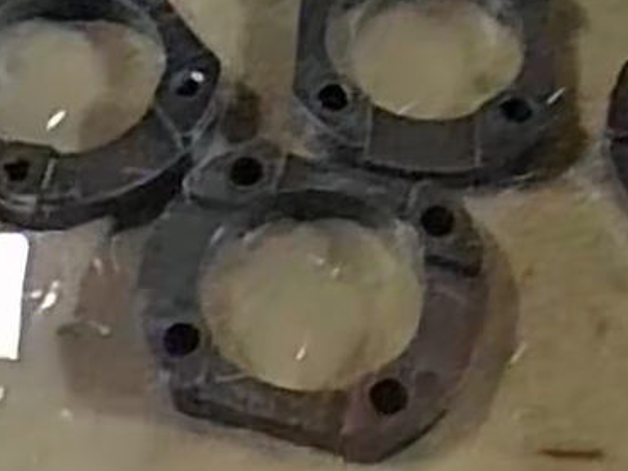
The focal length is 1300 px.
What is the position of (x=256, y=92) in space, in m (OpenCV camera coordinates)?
(-0.011, -0.028, 0.249)

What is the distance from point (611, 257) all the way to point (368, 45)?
2.50 inches

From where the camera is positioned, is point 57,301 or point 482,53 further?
point 482,53

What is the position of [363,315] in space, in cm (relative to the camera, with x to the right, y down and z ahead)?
(0.9, 1.4, 22.7)

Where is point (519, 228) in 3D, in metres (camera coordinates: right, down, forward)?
(0.038, -0.001, 0.236)

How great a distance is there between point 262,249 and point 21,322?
44 mm

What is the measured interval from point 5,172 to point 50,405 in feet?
0.135

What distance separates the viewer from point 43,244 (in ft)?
0.758

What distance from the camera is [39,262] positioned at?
230 mm

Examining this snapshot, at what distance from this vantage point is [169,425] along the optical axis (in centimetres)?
21.6

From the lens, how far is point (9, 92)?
24.7 cm

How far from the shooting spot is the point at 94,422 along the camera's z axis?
0.216 meters

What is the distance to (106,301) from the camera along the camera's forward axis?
226 millimetres

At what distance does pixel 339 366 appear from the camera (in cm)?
22.2

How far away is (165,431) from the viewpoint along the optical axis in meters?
0.215

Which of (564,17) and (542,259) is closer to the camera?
(542,259)

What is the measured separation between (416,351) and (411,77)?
0.062m

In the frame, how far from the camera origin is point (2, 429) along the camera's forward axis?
216mm

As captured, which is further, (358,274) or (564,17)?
(564,17)

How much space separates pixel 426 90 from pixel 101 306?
0.247ft

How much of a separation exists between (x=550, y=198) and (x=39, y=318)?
9.4cm
